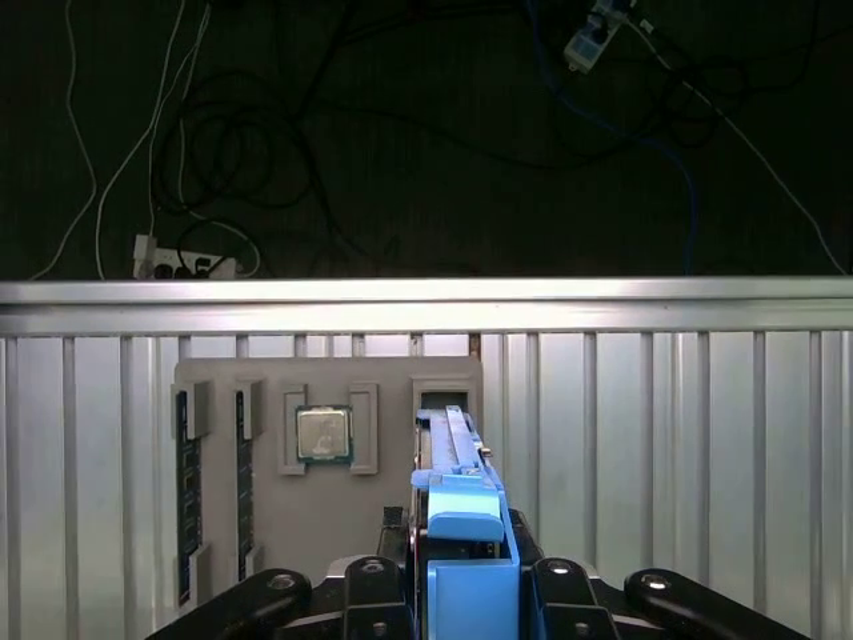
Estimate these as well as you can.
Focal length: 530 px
Where is the power strip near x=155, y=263 located with respect to the camera? Answer as x, y, z in inches, with axes x forward, y right, z up.
(46.6, -24.1, 5.7)
What is the position of the processor chip expressed in the camera frame? Axes: x forward, y right, z up. Answer in inches.
(13.4, -2.6, -2.8)
